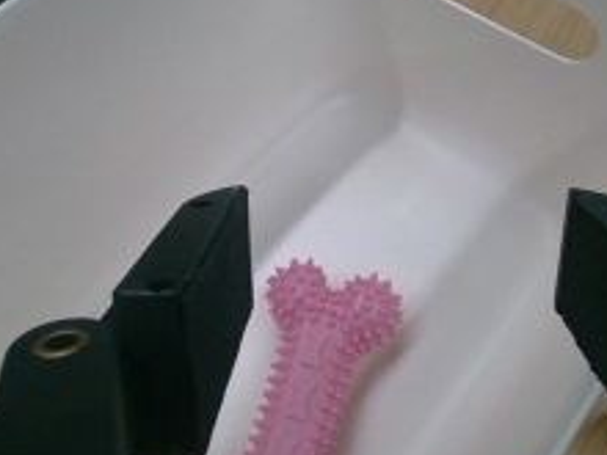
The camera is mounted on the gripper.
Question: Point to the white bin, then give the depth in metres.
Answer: column 42, row 130, 0.209 m

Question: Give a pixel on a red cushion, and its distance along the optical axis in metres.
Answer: Red cushion not found

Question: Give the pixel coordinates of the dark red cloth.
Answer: Can't see any dark red cloth

